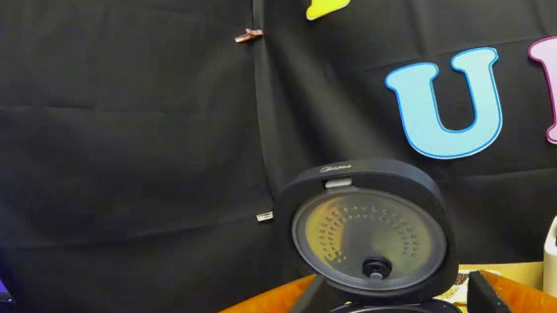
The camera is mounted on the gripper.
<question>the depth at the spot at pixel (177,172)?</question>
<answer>It's about 93.5 cm away.</answer>
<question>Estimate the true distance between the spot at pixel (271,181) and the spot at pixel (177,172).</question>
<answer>Estimated: 35.5 cm.</answer>
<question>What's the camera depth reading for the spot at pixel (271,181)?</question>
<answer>113.8 cm.</answer>
